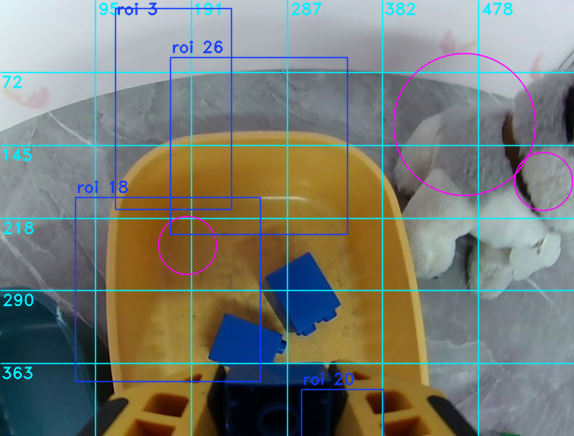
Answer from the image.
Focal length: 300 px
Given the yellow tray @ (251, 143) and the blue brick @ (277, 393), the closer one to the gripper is the blue brick.
